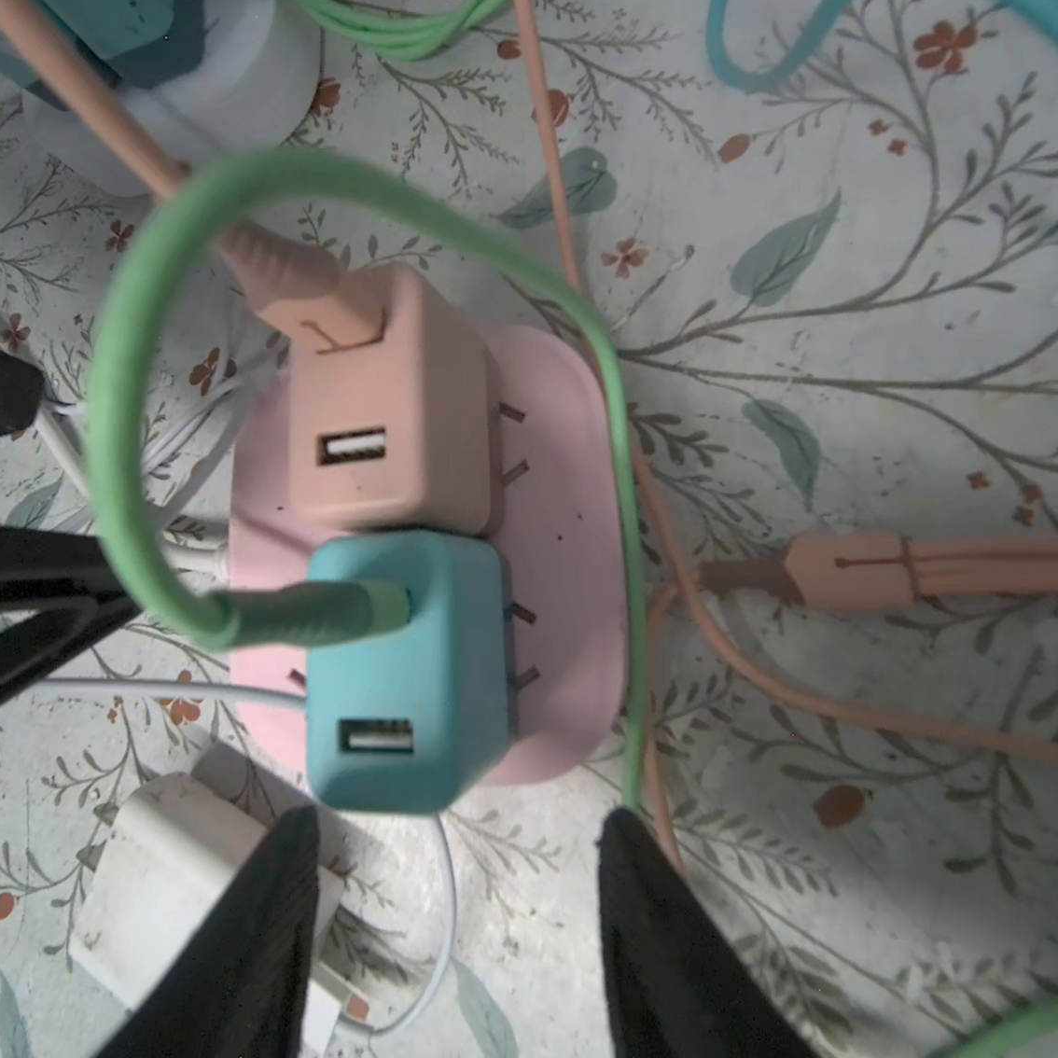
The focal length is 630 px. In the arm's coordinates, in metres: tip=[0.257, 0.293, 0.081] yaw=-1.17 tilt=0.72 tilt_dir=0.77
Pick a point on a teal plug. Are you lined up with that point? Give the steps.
Teal plug: pixel (407, 710)
Where the gripper would land if lowered vertically: (514, 773)
Gap right in the picture ≈ -0.005 m
Gap up in the picture ≈ 0.018 m
Picture right, in the arm's axes = (cos(yaw), sin(yaw)) = (cos(-1.17), sin(-1.17)) = (0.390, -0.921)
Picture up, in the arm's axes = (-sin(yaw), cos(yaw)) = (0.921, 0.390)
Move = gap right × picture right + gap up × picture up = -0.005 × (0.390, -0.921) + 0.018 × (0.921, 0.390) = (0.015, 0.012) m
Goal = tip + move = (0.257, 0.293) + (0.015, 0.012) = (0.272, 0.305) m
Length of the move = √(0.015² + 0.012²) = 0.019 m
Lined up (within 0.02 m)? 0.019 < 0.02, so yes
